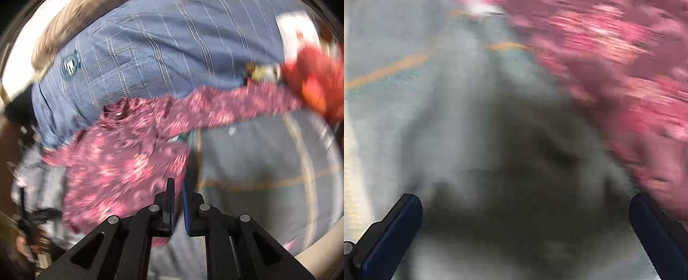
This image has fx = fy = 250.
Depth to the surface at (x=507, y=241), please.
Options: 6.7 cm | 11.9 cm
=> 11.9 cm
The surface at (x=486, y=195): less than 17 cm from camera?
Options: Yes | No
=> Yes
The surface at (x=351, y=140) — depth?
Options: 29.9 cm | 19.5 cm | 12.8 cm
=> 12.8 cm
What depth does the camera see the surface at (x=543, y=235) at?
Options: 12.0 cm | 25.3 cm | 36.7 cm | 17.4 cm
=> 12.0 cm
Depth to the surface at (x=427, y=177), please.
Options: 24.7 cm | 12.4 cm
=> 12.4 cm
